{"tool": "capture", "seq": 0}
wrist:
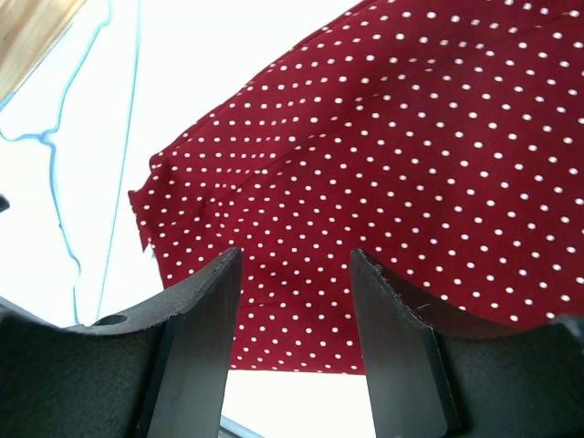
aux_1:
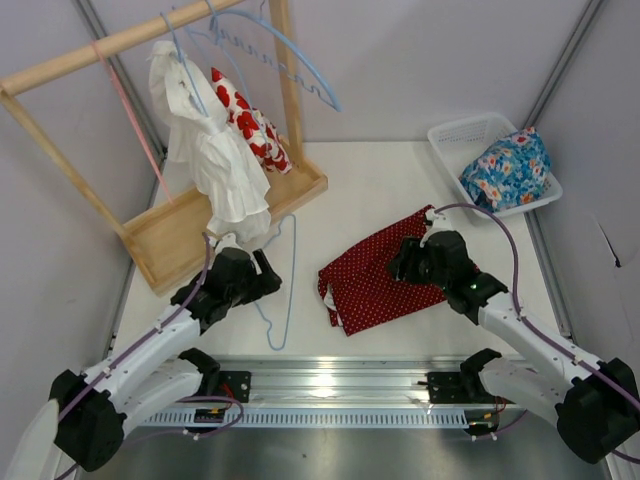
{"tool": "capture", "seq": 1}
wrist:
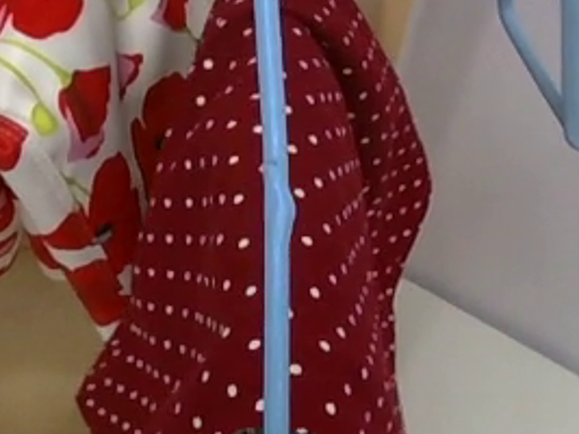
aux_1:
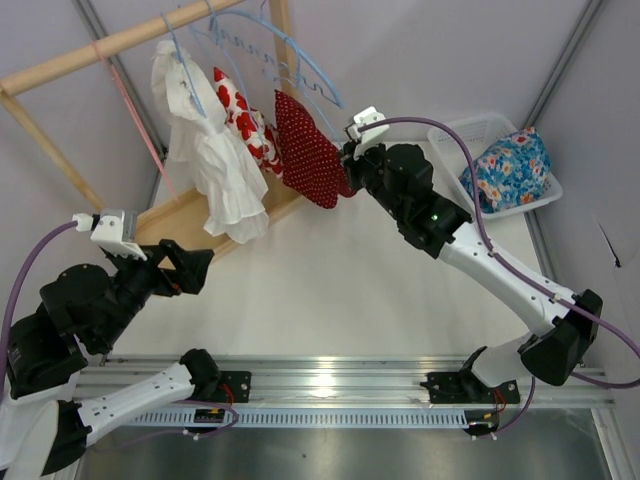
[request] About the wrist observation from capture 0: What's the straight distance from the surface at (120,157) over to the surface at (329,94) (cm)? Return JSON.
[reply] {"answer_cm": 24.8}
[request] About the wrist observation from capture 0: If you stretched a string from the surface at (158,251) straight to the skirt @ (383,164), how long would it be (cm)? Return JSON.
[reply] {"answer_cm": 20.2}
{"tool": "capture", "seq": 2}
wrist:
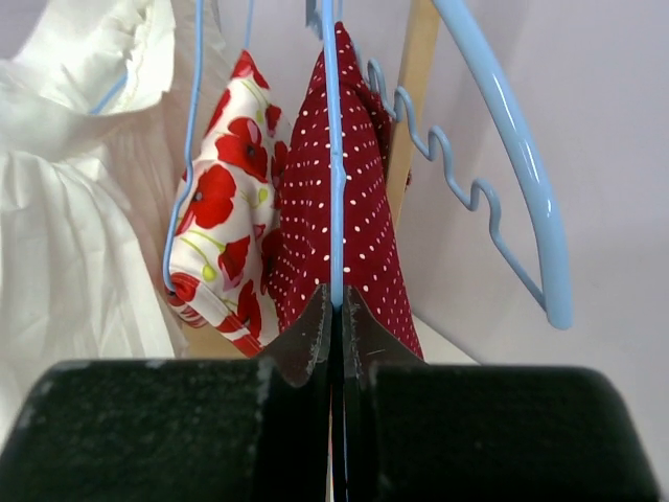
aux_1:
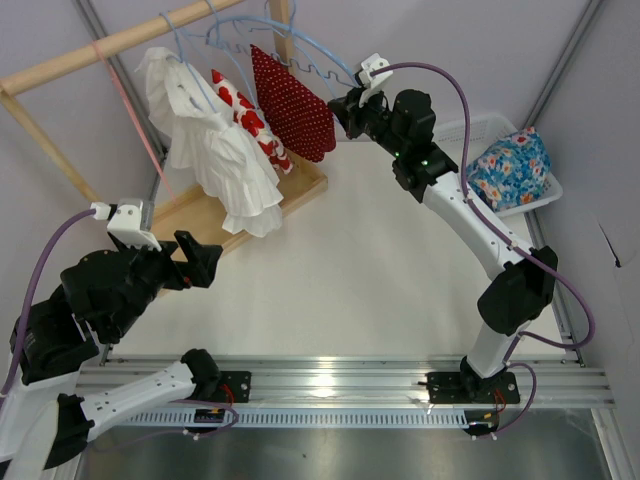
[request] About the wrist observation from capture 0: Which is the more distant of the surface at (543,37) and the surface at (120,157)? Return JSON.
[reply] {"answer": "surface at (120,157)"}
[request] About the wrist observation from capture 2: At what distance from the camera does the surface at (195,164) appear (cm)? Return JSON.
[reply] {"answer_cm": 32.3}
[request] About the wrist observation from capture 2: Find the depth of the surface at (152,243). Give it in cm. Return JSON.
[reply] {"answer_cm": 30.9}
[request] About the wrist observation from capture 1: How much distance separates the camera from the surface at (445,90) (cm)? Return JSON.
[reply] {"answer_cm": 59.7}
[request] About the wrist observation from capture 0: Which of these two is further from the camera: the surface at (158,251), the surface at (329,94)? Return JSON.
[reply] {"answer": "surface at (158,251)"}
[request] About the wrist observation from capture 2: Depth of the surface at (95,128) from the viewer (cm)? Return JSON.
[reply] {"answer_cm": 27.7}
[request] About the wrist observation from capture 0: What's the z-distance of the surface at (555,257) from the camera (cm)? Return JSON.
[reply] {"answer_cm": 20.3}
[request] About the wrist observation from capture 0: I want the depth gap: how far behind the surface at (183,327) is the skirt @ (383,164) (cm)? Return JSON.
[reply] {"answer_cm": 16.8}
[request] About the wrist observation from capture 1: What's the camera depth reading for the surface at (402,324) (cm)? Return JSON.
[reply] {"answer_cm": 65.5}
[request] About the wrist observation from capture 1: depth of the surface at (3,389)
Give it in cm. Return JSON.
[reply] {"answer_cm": 56.1}
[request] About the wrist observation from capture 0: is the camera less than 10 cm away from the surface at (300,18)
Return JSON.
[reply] {"answer": false}
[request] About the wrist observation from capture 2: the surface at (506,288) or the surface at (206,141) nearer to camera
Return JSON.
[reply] {"answer": "surface at (206,141)"}
